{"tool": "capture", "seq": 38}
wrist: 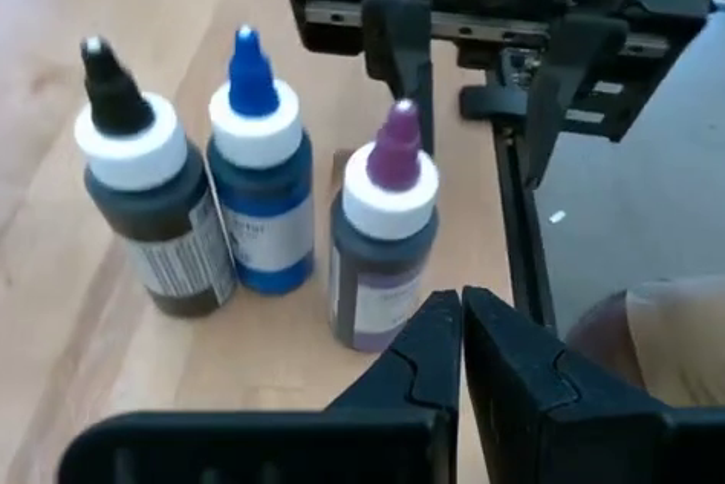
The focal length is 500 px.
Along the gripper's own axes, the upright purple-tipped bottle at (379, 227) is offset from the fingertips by 19mm left, 5mm up and 32mm forward.
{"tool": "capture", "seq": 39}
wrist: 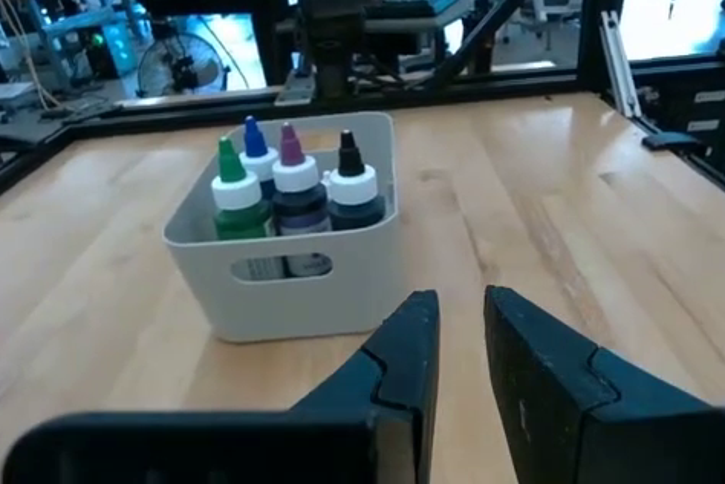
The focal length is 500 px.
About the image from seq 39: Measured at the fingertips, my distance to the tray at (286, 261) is 195mm.
